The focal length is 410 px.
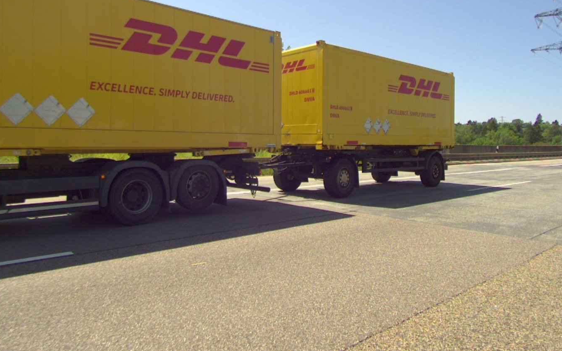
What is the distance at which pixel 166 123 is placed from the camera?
7604 millimetres

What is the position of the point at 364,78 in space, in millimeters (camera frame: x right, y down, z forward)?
(2347, -2651, 11745)

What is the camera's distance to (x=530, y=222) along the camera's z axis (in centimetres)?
825

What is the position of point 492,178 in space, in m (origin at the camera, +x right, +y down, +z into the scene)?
(8.98, 0.09, 18.29)

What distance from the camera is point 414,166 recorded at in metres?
14.0

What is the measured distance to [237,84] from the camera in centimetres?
870

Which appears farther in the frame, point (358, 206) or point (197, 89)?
point (358, 206)

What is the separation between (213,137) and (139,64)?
6.62 ft

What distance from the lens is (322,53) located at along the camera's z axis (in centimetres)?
1061

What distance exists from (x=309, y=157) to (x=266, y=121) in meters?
2.68

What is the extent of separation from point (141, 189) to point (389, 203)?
5959 millimetres

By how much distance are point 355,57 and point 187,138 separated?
5.74m

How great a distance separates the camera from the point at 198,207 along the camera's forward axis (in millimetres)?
8230

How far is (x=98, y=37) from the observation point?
6623 mm

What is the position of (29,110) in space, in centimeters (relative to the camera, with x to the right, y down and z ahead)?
(-381, -94, 602)

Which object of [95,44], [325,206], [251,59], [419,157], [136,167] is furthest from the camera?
[419,157]

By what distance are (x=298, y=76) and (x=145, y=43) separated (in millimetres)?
5042

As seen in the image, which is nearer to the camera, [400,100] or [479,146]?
[400,100]

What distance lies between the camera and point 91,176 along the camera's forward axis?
739 cm

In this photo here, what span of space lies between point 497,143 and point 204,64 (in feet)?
128

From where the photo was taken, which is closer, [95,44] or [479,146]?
[95,44]

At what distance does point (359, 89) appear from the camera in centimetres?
1159

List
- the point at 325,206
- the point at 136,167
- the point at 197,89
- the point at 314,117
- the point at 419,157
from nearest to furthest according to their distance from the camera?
the point at 136,167, the point at 197,89, the point at 325,206, the point at 314,117, the point at 419,157
